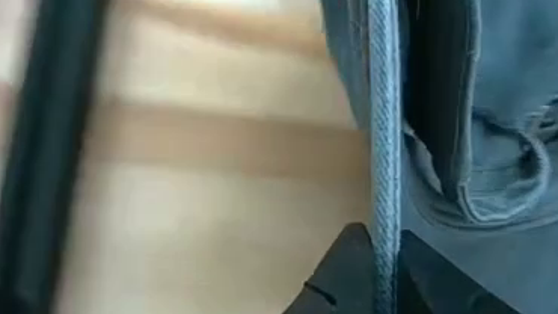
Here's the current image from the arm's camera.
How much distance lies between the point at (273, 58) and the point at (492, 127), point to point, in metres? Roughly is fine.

0.09 m

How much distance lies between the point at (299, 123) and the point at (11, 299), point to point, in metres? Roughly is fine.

0.12 m

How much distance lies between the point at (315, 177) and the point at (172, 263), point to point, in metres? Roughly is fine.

0.07 m

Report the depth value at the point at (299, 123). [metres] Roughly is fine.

0.20 m

